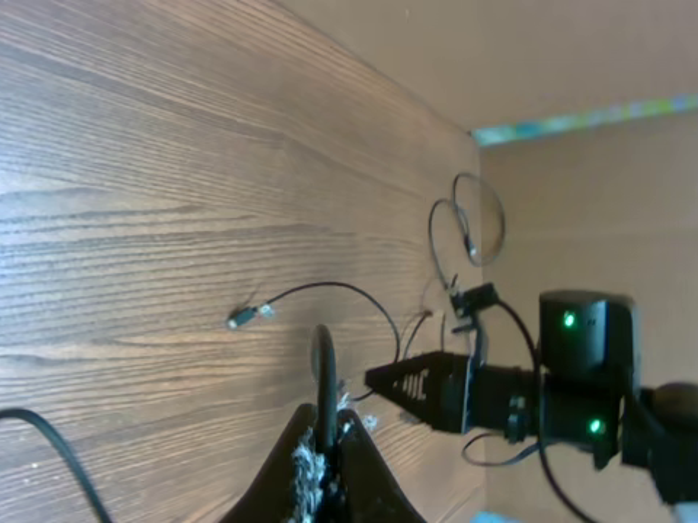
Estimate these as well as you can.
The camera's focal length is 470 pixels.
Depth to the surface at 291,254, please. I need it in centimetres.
55.2
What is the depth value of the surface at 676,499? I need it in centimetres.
33.2
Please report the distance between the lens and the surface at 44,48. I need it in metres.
0.337
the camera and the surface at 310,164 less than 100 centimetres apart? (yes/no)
yes
